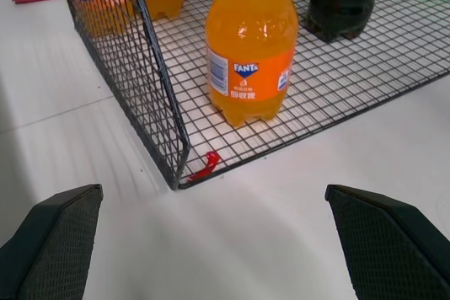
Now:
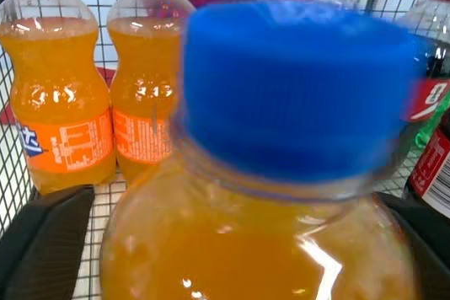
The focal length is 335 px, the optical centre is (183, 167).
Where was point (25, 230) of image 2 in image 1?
on the gripper
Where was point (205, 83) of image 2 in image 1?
out of view
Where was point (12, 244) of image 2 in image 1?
on the gripper
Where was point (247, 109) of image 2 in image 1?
out of view
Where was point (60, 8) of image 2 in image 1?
out of view
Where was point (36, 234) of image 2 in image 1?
on the gripper
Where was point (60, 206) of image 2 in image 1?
on the gripper
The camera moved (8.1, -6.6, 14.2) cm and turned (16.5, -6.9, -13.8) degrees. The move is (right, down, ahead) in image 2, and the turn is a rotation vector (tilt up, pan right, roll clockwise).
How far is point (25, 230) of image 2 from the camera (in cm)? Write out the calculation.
Same point in image 1: it moves with the camera, so can't triangulate
Depth ≈ 6.7 cm
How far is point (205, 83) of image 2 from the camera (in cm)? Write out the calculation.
Same point in image 1: out of view, so can't triangulate
Depth ≈ 6.4 cm
